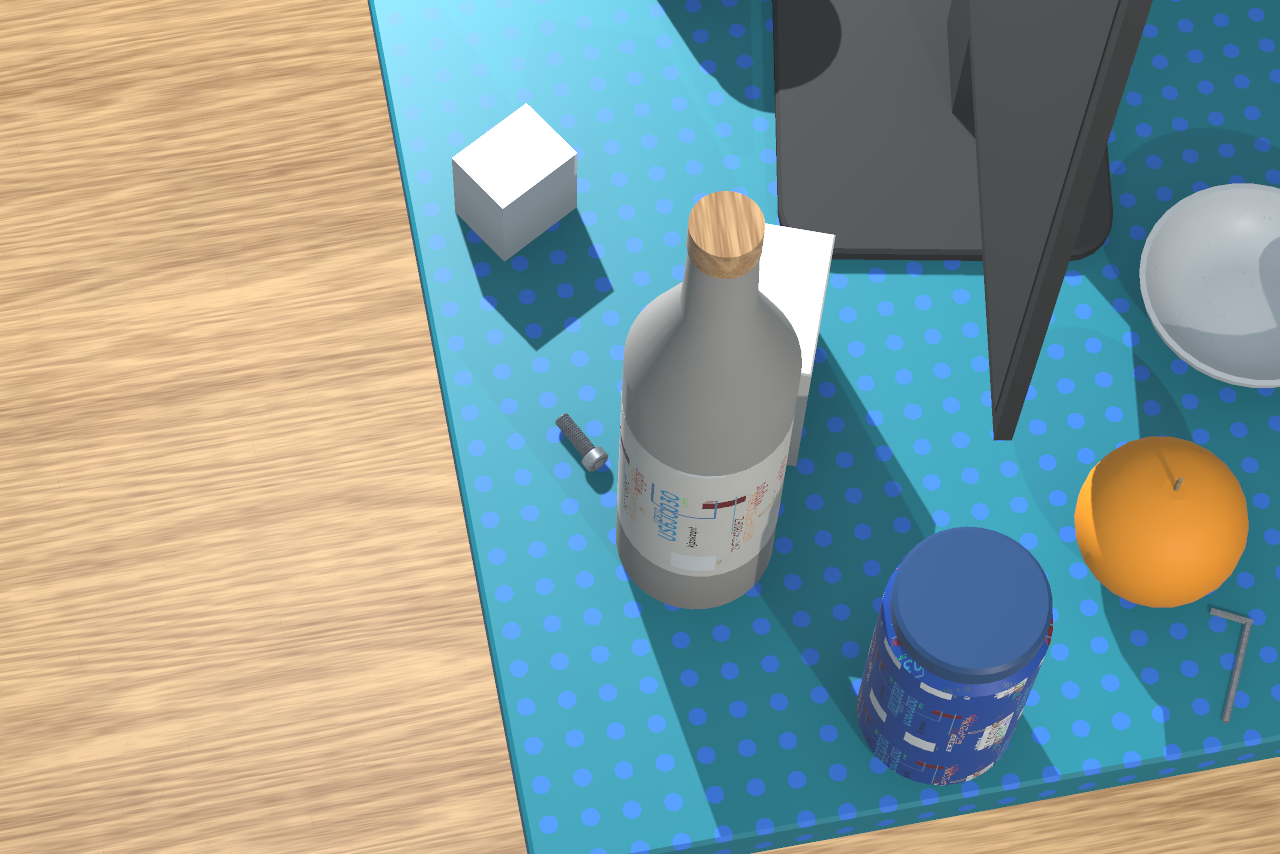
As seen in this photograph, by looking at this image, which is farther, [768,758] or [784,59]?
[784,59]

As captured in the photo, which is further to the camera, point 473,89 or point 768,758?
point 473,89

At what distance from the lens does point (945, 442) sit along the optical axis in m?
1.439

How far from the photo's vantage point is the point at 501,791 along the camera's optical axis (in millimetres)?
2221

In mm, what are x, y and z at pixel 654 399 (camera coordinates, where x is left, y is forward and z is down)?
(-6, 1228, -12)

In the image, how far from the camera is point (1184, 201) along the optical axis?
1466 millimetres

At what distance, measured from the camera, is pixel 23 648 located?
2262mm

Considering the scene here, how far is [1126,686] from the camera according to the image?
4.545 feet

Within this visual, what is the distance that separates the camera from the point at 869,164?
1496 mm

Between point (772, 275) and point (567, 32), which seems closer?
point (772, 275)

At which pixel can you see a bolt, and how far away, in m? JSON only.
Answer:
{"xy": [582, 444], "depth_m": 1.423}

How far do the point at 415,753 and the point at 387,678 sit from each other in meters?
0.065

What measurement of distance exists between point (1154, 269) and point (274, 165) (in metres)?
1.149

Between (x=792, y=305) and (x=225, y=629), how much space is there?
1.017 metres

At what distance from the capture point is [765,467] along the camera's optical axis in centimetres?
127.6

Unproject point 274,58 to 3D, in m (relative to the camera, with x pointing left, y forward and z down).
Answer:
(0.312, 2.502, -0.314)

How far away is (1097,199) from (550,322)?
0.936ft

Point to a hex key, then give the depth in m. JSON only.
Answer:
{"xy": [1238, 659], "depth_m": 1.389}

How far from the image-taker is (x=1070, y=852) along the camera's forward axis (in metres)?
2.211
